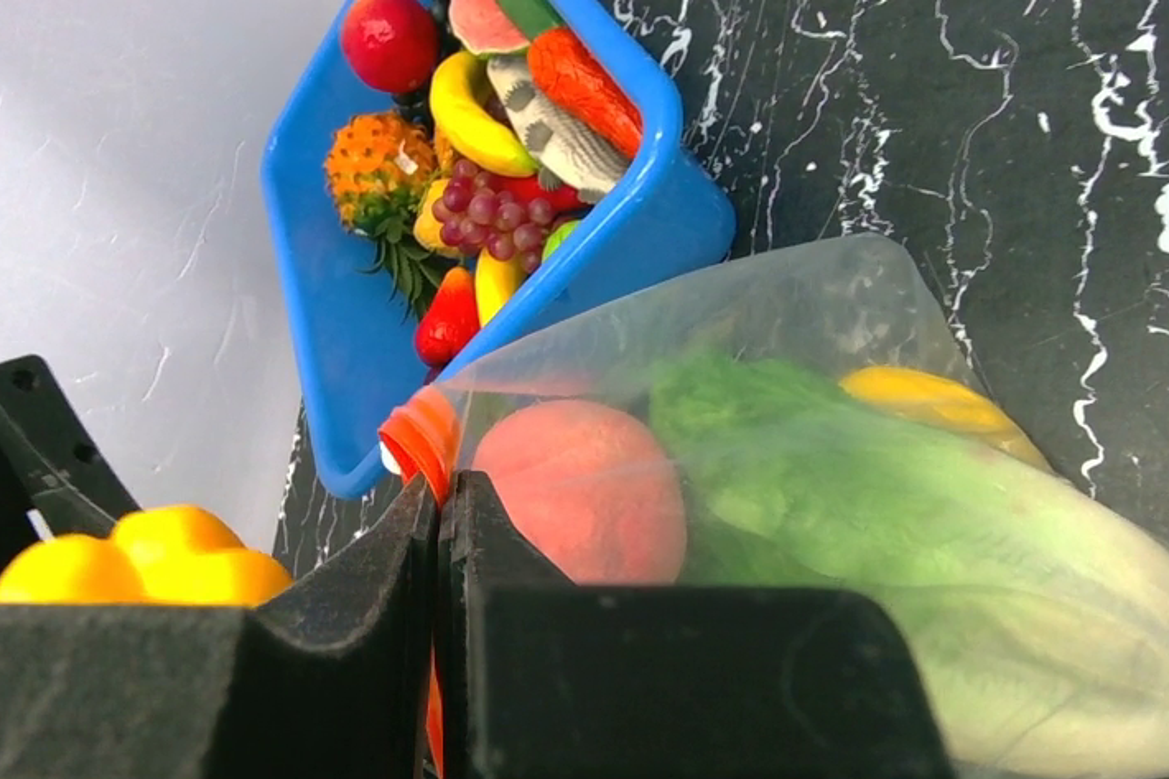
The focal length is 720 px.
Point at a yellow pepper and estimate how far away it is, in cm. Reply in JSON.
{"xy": [170, 559], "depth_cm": 15.6}
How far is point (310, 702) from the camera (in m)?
0.040
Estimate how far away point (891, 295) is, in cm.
33.1
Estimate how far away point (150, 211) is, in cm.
69.9
